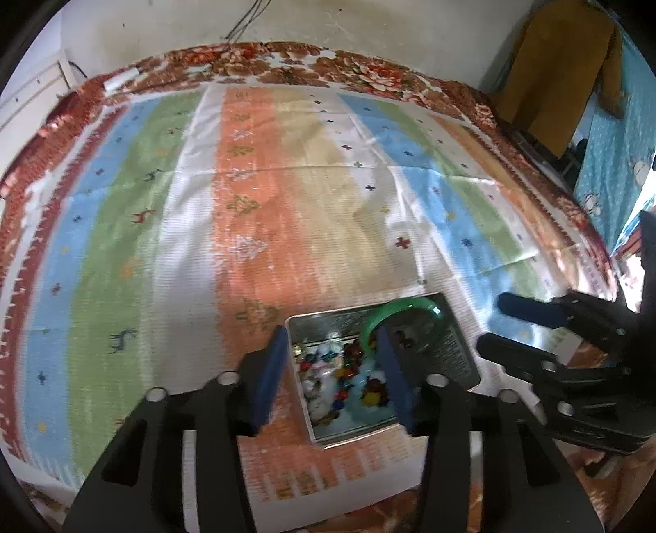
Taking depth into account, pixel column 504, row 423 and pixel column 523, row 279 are 42.3 cm apart.
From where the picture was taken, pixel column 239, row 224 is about 28.5 cm away.
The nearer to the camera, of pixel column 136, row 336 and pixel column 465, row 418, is pixel column 465, row 418.
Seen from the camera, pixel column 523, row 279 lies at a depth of 35.7 cm.
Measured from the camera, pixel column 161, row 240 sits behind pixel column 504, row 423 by 19.0 cm.
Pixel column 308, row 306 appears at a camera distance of 24.8 cm.
